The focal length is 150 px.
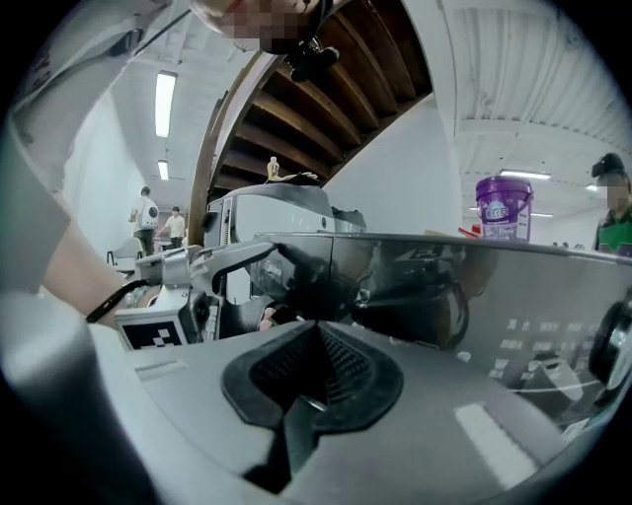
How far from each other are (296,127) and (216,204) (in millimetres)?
950

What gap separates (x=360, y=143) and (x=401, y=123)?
1.641 ft

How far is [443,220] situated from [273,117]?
165.5 centimetres

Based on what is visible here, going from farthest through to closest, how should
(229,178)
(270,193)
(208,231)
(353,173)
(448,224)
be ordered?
(353,173), (229,178), (448,224), (208,231), (270,193)

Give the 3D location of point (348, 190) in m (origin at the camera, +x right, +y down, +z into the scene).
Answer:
(0.348, -0.679, 1.631)

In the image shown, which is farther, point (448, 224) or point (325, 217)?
point (448, 224)

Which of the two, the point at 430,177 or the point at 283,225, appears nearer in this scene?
the point at 283,225

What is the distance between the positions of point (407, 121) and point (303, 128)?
1109 millimetres

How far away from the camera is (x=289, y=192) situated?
0.531 m

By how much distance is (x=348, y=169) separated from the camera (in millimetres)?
1617

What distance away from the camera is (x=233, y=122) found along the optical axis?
31.60 inches

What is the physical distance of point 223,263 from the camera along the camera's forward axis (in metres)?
0.145

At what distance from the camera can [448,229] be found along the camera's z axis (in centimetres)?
105.5

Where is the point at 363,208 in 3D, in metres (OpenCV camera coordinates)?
(0.493, -0.442, 1.528)

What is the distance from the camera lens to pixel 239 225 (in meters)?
0.546

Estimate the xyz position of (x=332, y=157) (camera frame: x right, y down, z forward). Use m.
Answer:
(0.163, -1.042, 1.517)

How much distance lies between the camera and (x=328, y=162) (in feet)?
5.409

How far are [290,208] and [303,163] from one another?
118.4 centimetres

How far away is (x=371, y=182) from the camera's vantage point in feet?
4.778

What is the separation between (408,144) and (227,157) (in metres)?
1.718

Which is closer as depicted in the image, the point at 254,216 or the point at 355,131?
the point at 254,216

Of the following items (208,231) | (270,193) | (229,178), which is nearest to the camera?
(270,193)

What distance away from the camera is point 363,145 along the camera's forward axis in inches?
56.88
